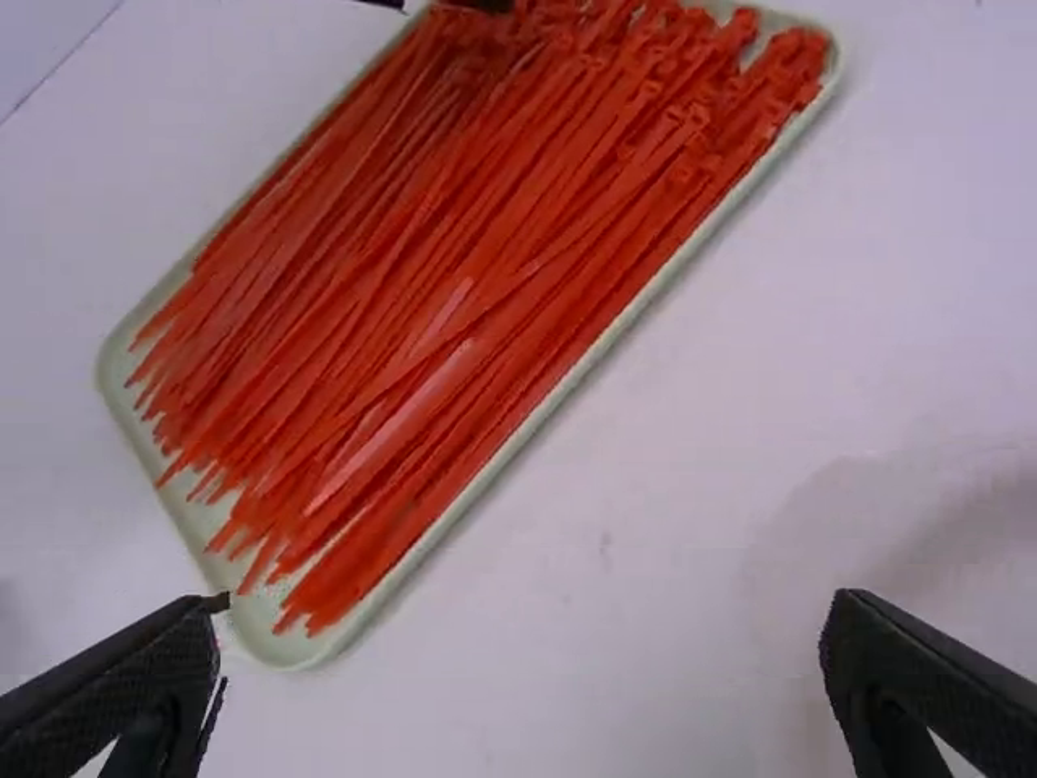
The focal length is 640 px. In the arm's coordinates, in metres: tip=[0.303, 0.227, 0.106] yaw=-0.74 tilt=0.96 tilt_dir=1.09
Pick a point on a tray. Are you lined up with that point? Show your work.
Tray: pixel (253, 615)
Spot straight below the gripper: (674, 676)
Error right in the image ≈ -0.179 m
Error up in the image ≈ 0.029 m
Image right, in the arm's axes = (cos(yaw), sin(yaw)) = (cos(-0.74), sin(-0.74)) = (0.738, -0.674)
Image up, in the arm's axes = (-sin(yaw), cos(yaw)) = (0.674, 0.738)
Move = error right × image right + error up × image up = -0.179 × (0.738, -0.674) + 0.029 × (0.674, 0.738) = (-0.113, 0.142) m
New position = tip + move = (0.303, 0.227) + (-0.113, 0.142) = (0.190, 0.369) m
Length of the move = √((-0.113)² + 0.142²) = 0.181 m
Lined up (within 0.02 m)? 0.181 ≥ 0.02, so no
